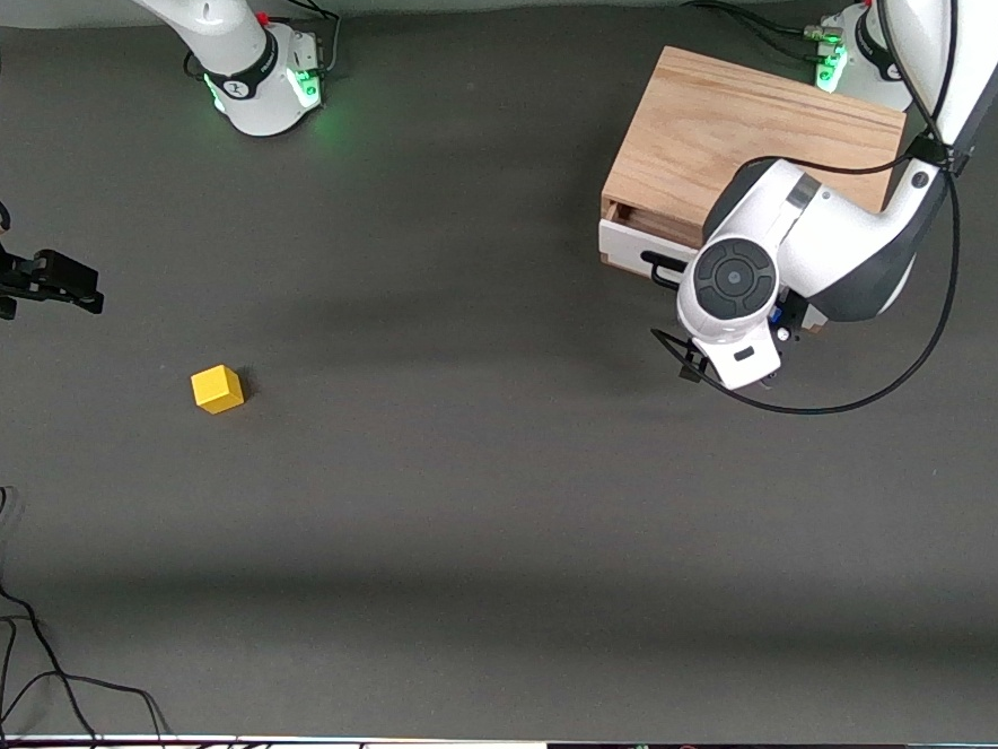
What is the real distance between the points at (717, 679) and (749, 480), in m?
0.261
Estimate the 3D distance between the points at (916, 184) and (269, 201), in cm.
98.4
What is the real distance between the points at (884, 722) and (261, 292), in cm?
106.3
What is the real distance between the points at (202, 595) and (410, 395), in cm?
38.5
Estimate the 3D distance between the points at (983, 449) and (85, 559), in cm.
126.1
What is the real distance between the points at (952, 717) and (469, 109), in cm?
112.9
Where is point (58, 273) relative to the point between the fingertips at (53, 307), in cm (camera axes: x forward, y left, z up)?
-8.9, -6.4, 2.6
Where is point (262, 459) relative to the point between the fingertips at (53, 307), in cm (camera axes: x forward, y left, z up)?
32.4, -8.3, -20.3
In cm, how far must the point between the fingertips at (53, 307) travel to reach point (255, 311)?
41.3
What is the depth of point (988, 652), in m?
0.938
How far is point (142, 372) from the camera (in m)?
1.122
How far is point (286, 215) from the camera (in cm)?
121.2
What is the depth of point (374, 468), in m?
1.059
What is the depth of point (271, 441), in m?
1.072
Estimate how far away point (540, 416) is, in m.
1.075
